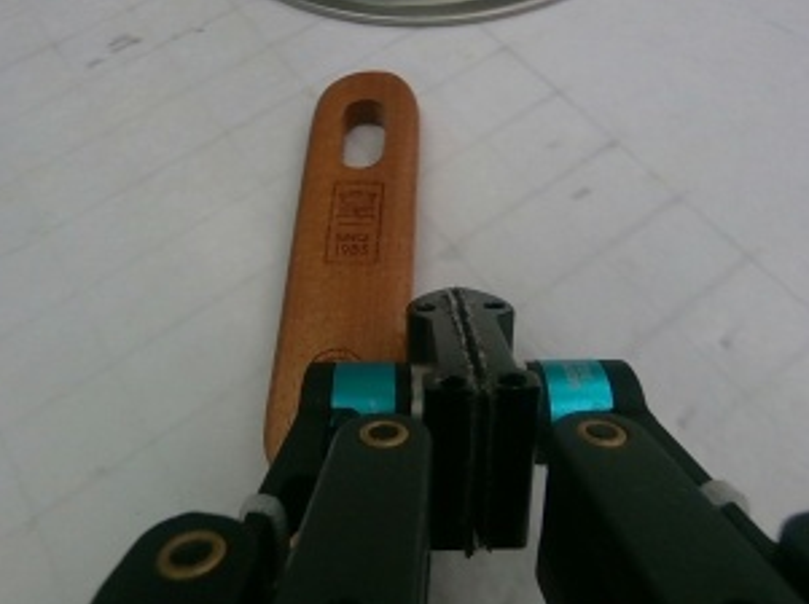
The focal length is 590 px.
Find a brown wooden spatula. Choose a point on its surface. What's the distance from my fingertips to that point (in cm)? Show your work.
Where the fingertips would meet: pixel (440, 353), depth ≈ 11.2 cm
Brown wooden spatula: pixel (353, 234), depth ≈ 11.9 cm
Ahead = object depth - fingertip depth = 11.9 - 11.2 = 0.7 cm
Right of the fingertips ≈ -1.7 cm
Down from the fingertips ≈ -2.4 cm
Total distance = √(ahead² + right² + down²) = √(0.7² + (-1.7)² + (-2.4)²) = 3.0 cm
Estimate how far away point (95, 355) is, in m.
0.118
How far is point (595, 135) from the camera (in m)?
0.135
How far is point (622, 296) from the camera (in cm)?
11.7
